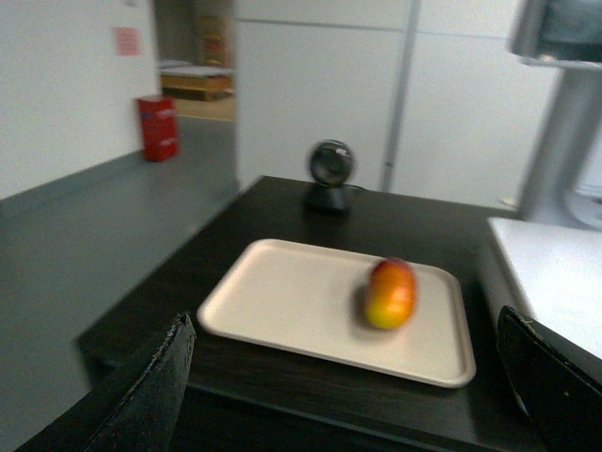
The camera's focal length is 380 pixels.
Is the beige tray within a radius of 80 centimeters around the gripper fingertips?
[A] Yes
[B] No
-> A
